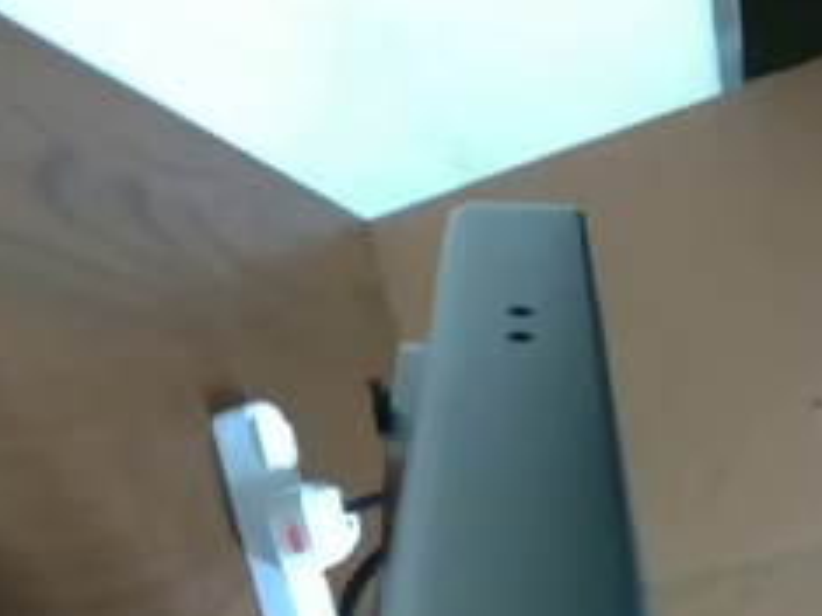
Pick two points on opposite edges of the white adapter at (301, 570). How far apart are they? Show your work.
Physical size ≈ 5.7 cm
Opposite edges: (252, 585), (343, 559)
Apparent size = sqrt((343 - 252)^2 + (585 - 559)^2) = 95 px
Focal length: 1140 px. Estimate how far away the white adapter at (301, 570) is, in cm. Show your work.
Distance = focal length * physical size / apparent size = 1140 * 5.7 / 95 = 68.4 cm
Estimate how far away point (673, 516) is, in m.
1.02
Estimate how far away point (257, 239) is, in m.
0.84
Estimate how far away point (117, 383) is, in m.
0.59
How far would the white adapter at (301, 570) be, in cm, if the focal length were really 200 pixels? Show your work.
Distance = focal length * physical size / apparent size = 200 * 5.7 / 95 = 12.0 cm
